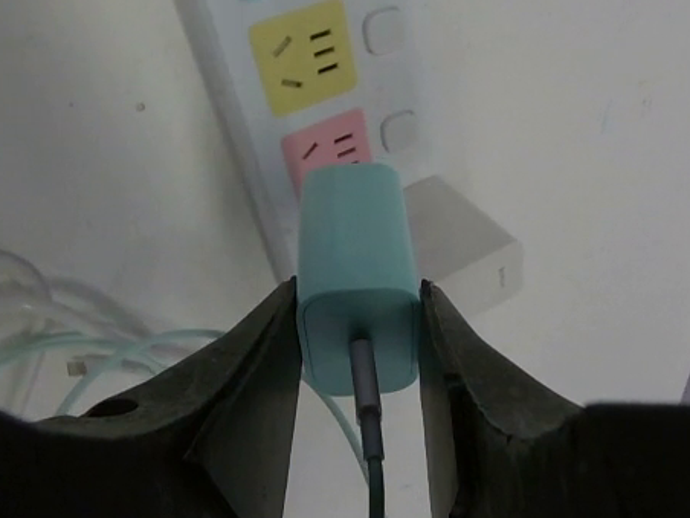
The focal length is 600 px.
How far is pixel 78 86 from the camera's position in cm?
20.6

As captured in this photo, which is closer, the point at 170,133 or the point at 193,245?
the point at 170,133

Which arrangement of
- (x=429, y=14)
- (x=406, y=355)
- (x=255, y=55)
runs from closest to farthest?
1. (x=406, y=355)
2. (x=255, y=55)
3. (x=429, y=14)

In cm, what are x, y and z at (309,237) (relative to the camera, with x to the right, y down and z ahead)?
(-0.8, -0.5, 13.8)

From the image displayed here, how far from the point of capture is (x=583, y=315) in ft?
1.423

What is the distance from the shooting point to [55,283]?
0.801 feet

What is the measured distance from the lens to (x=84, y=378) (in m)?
0.274

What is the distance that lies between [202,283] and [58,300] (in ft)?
0.188

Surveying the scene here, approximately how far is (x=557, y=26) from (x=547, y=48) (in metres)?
0.011

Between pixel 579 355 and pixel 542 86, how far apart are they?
24.9 centimetres

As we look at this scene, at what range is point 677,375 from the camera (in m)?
0.572

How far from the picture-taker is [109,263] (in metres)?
0.248

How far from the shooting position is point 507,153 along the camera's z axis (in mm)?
309

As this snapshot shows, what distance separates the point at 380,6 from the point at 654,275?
34.7cm

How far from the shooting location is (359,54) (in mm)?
209

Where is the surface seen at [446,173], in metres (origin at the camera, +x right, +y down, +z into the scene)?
(0.051, -0.043, 0.298)

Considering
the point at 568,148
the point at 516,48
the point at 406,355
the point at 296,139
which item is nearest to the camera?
the point at 406,355

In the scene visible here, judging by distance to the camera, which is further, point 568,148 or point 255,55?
point 568,148

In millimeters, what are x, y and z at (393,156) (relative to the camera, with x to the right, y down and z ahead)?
(20, -42, 241)

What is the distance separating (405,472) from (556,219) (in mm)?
350

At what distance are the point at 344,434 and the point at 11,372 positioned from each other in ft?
0.845

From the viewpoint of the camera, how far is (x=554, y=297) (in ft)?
1.322

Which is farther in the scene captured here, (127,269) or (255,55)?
(127,269)
